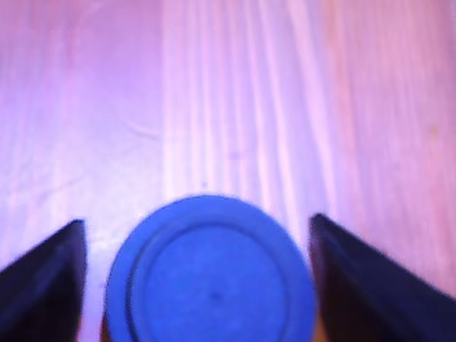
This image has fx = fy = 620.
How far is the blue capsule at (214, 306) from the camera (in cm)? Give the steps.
Actual size ≈ 3.6 cm
Edges: (103, 298), (314, 314)
Size in pixels = √((314 − 103)² + (314 − 298)²) = 212 px
Distance from the camera = focal length × actual size ÷ size in pixels = 620 × 3.6 ÷ 212 = 10.5 cm
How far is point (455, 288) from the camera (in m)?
0.15
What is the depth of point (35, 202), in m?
0.14
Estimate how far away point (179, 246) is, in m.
0.11
